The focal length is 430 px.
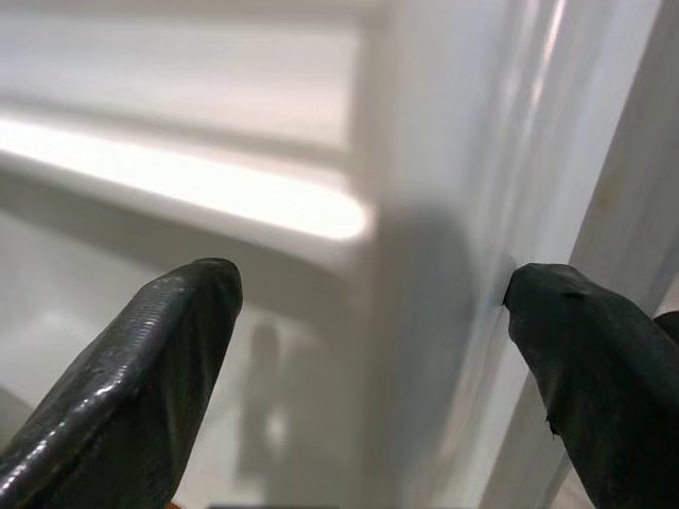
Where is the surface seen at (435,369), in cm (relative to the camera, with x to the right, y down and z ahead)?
(2.3, 2.9, 10.7)

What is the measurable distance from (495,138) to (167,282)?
6.7 cm

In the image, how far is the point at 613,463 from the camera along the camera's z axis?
0.214 ft

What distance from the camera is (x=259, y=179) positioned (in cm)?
11.3

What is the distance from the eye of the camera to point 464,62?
0.07m

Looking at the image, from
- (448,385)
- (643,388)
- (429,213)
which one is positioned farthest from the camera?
(448,385)

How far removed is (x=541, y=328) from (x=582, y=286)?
0.01 m

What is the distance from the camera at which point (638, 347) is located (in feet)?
0.21

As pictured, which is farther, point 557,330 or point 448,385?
point 448,385

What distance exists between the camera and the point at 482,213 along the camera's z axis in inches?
3.59

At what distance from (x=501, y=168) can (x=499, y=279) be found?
2.9 cm

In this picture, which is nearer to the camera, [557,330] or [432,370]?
[557,330]

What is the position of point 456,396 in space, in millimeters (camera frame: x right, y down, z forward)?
(32, 40, 121)

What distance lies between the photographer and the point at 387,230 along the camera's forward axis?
91 mm

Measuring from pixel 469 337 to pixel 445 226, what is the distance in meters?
0.04

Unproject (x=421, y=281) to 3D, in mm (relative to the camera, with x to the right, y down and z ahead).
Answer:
(17, 6, 92)

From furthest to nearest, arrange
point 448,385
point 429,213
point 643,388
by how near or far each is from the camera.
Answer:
point 448,385, point 429,213, point 643,388

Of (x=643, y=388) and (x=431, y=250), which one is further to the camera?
(x=431, y=250)

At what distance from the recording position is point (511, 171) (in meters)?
0.09

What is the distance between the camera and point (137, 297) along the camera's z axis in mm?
73

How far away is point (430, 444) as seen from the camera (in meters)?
0.12

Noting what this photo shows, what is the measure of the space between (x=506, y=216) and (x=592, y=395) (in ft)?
0.14
